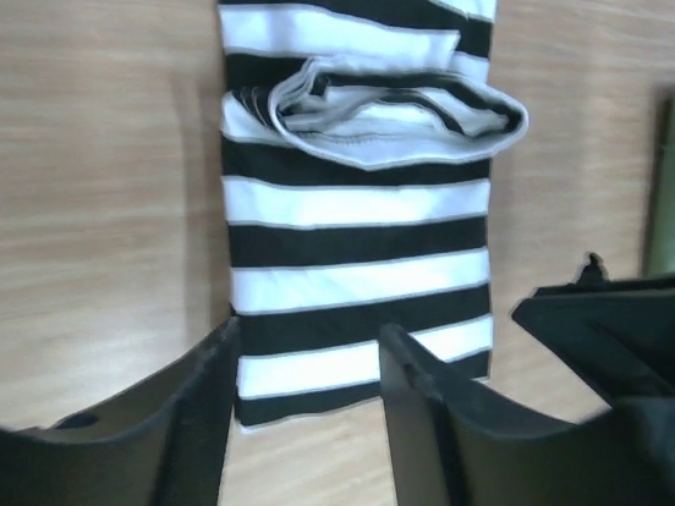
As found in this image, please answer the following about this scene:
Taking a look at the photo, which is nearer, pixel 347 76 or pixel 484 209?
pixel 347 76

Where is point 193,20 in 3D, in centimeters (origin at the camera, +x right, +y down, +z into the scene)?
(-6.1, -9.9, 20.5)

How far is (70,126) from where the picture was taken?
18.8cm

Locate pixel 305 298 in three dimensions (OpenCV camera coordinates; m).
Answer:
(-0.015, 0.022, 0.227)

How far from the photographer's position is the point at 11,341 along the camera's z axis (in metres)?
0.188

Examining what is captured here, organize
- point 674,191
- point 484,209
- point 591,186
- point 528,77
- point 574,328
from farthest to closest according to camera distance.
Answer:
point 674,191 → point 591,186 → point 528,77 → point 484,209 → point 574,328

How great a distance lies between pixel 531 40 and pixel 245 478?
31.5 centimetres

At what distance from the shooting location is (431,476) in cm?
8.2

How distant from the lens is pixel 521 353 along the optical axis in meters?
0.360

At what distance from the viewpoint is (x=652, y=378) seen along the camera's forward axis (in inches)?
8.54

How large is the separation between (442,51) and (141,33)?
14.4cm

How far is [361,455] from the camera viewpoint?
295 millimetres

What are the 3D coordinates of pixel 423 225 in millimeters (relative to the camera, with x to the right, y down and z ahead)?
(45, -14, 256)

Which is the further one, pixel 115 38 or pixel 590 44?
pixel 590 44

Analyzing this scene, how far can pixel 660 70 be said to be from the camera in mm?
390

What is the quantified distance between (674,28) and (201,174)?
39.5 centimetres

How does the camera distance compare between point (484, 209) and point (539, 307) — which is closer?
point (539, 307)

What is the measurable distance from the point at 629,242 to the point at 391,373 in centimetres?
37.3

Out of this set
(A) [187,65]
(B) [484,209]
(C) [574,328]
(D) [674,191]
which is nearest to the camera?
(A) [187,65]

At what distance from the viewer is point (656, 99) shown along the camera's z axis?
0.394 m

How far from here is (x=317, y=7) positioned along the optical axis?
0.698 feet

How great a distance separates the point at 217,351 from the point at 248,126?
0.413 feet

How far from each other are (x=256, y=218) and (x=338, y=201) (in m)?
0.041
